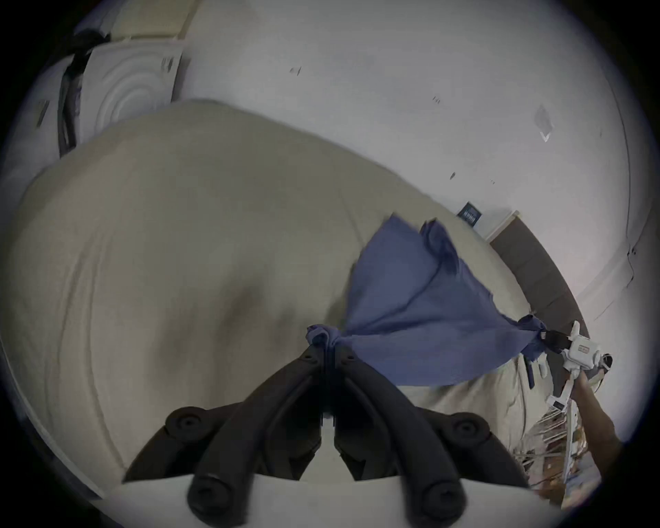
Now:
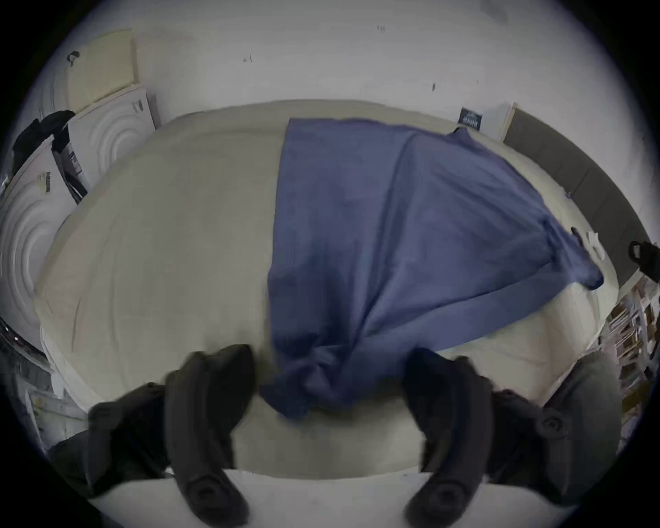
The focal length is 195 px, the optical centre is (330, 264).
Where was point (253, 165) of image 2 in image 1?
[268, 271]
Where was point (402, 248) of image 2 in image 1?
hidden
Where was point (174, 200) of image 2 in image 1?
[158, 286]
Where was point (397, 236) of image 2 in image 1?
hidden
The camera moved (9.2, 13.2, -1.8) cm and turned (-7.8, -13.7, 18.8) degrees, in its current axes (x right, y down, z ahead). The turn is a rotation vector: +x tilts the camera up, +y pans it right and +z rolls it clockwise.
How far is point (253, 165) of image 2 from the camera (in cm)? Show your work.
Same point in image 1: (268, 271)
Lens distortion: too large to triangulate
Depth ≈ 23.9 cm
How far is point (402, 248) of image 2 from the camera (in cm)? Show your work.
Same point in image 1: hidden, so can't triangulate
Depth ≈ 18.4 cm
